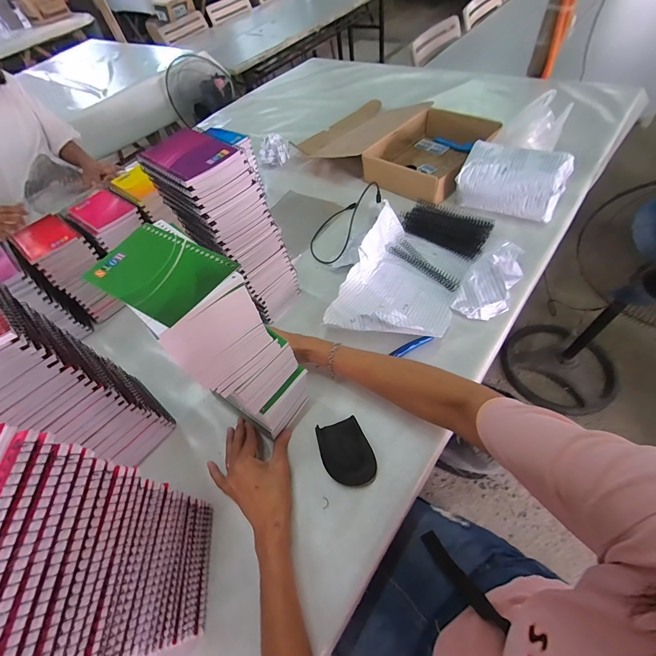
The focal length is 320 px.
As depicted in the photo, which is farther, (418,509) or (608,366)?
(608,366)

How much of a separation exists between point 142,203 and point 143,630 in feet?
2.070

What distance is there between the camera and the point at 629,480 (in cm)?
21.1

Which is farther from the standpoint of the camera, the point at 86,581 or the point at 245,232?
the point at 245,232

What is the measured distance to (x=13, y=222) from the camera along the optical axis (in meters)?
0.768

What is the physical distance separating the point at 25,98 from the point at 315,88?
933 millimetres

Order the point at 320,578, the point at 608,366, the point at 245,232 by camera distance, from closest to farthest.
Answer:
the point at 320,578 → the point at 245,232 → the point at 608,366

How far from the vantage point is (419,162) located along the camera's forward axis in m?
0.814

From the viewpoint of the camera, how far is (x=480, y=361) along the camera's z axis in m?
0.494

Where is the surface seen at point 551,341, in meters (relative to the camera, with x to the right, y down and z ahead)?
(0.908, 0.057, 1.308)

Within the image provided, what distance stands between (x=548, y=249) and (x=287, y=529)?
0.666 metres

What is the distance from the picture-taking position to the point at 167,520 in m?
0.329

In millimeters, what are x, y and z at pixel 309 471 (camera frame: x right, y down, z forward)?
(-25, 194, 436)

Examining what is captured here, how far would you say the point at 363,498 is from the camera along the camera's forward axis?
1.339 ft

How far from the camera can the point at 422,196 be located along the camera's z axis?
707 mm

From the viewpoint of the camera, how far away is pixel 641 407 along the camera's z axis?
101.9cm

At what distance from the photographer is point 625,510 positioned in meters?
0.207

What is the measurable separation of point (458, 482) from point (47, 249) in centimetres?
121.3

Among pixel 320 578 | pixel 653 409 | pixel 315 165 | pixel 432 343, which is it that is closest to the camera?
pixel 320 578

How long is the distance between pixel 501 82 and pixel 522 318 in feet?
2.908

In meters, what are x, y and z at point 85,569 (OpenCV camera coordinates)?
(-0.173, 0.172, 0.230)

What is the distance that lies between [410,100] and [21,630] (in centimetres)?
137.6

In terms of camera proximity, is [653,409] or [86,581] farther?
[653,409]
